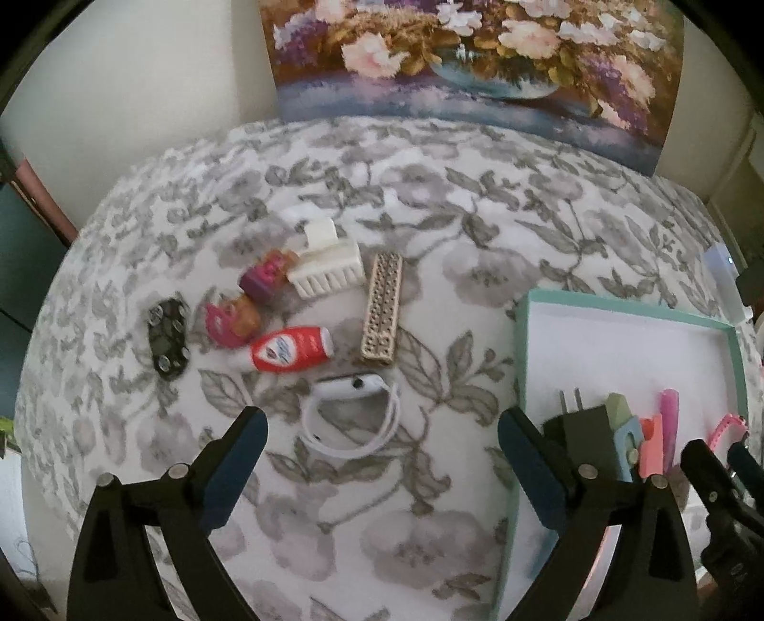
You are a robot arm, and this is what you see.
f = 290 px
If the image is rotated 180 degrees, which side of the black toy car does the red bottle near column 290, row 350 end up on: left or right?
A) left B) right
A
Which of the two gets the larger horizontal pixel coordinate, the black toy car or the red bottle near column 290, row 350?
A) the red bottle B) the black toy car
A
